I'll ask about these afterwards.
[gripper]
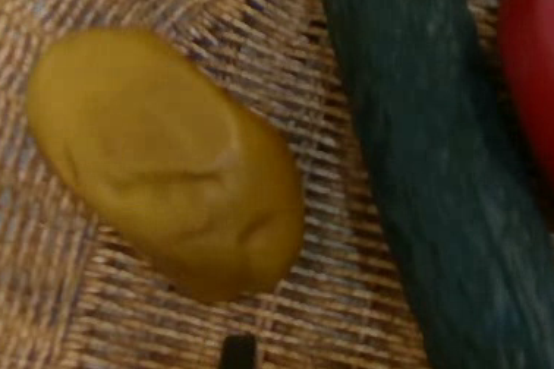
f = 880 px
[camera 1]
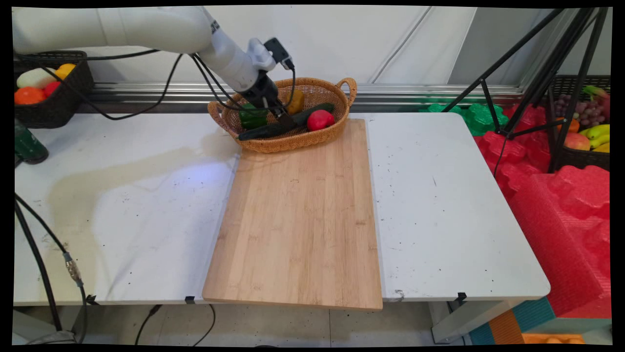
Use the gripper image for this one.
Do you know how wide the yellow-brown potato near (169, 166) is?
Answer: 0.047 metres
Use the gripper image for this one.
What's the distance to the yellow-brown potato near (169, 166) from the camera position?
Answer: 0.226 metres
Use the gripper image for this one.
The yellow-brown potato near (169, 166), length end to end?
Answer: 0.088 metres
